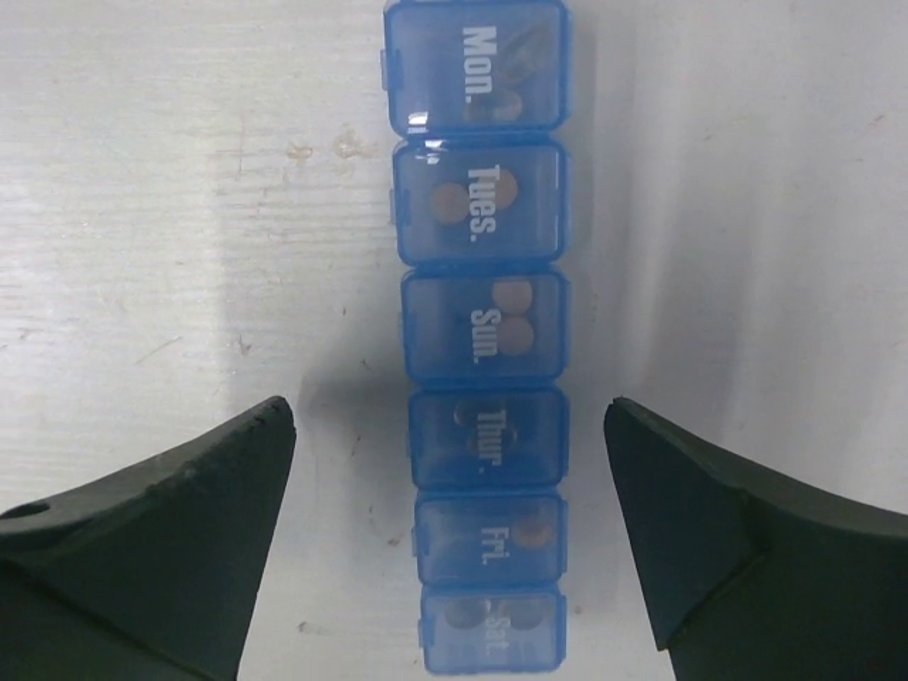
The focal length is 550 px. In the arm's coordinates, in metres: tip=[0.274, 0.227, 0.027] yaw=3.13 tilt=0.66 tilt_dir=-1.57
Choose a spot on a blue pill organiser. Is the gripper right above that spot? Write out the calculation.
Blue pill organiser: pixel (468, 67)
Going straight down, the gripper lands at: (451, 409)
Offset right in the image ≈ 0.004 m
Offset up in the image ≈ 0.082 m
Image right, in the arm's axes = (cos(yaw), sin(yaw)) = (cos(3.13), sin(3.13)) = (-1.000, 0.012)
Image up, in the arm's axes = (-sin(yaw), cos(yaw)) = (-0.012, -1.000)
Move = offset right · image right + offset up · image up = 0.004 · (-1.000, 0.012) + 0.082 · (-0.012, -1.000) = (-0.005, -0.082) m
Target = tip + move = (0.274, 0.227) + (-0.005, -0.082) = (0.269, 0.145) m
Length of the move = √((-0.005)² + (-0.082)²) = 0.082 m
Lined up (within 0.02 m)? 0.082 ≥ 0.02, so no
